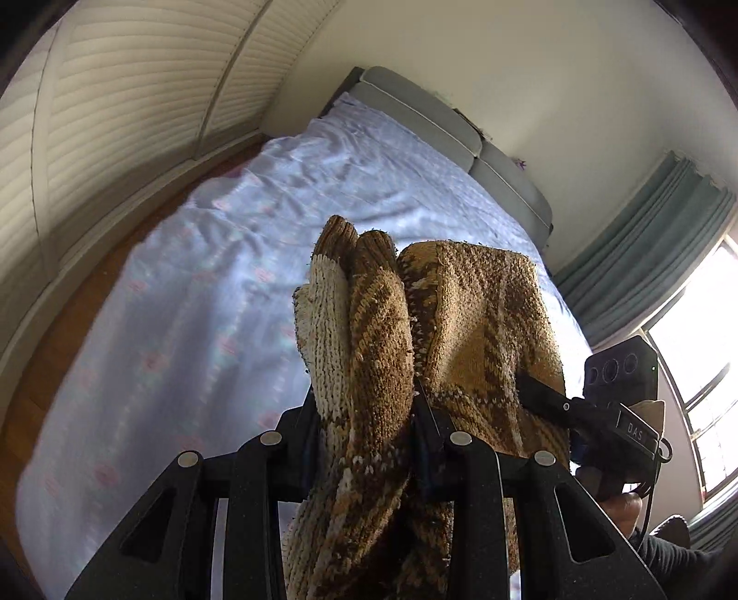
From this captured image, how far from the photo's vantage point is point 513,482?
0.208 feet

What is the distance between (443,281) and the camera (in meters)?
0.14

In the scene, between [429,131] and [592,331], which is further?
[592,331]

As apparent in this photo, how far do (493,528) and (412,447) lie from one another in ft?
0.14

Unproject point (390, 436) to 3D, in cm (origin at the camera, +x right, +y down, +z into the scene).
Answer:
(0.8, 3.8, 8.3)

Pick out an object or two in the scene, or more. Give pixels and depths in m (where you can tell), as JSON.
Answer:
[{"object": "grey headboard", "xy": [461, 139], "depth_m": 1.518}, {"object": "bed", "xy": [208, 277], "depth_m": 0.220}, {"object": "bright window", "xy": [701, 346]}]

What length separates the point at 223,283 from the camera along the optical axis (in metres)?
0.23

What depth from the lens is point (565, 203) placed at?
1.93 meters

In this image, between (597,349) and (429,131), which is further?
(597,349)

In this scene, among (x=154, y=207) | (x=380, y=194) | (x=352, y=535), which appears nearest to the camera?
(x=352, y=535)

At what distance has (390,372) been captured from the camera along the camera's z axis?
0.306 feet

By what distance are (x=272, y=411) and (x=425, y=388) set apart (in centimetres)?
13.6

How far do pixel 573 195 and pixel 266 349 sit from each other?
9.047 feet

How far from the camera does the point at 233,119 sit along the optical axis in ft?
3.88

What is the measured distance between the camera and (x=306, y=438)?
78mm

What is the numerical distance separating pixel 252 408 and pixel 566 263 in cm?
305.1

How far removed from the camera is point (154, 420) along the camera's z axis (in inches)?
5.49

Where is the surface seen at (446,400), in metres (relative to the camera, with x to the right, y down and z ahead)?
(0.034, 0.037, 0.113)
